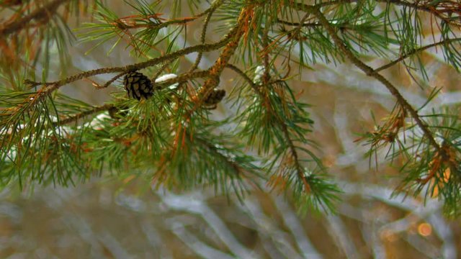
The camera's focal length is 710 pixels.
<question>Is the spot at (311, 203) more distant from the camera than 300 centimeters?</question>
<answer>No</answer>
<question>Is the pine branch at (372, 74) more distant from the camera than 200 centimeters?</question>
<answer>No</answer>
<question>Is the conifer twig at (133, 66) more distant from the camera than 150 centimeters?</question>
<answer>No</answer>
